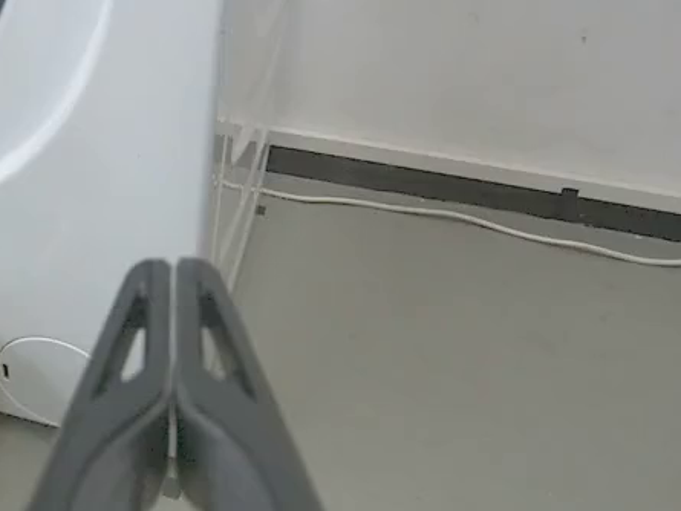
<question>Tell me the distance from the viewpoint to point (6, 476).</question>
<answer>Around 61.4 cm.</answer>
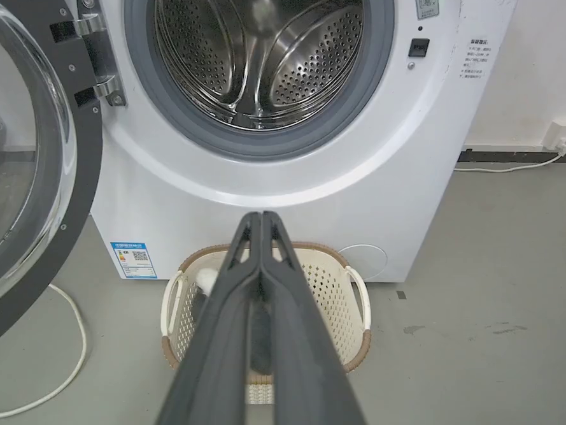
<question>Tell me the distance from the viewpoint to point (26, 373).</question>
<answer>Around 52.4 cm.</answer>
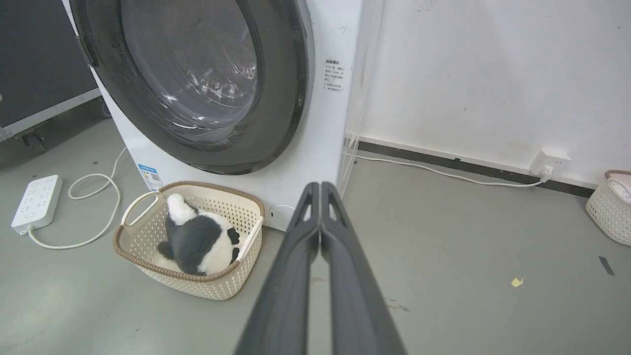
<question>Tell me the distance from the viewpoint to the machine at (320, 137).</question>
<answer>Around 45.0 cm.</answer>
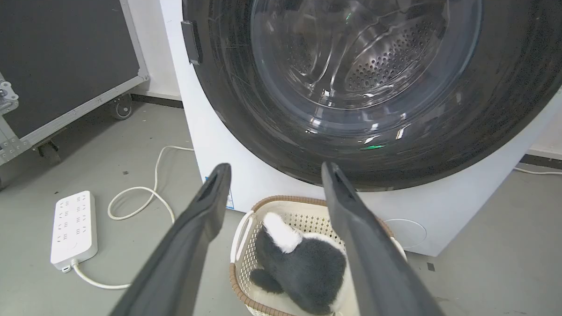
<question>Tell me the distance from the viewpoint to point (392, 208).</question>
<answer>Around 47.1 cm.</answer>
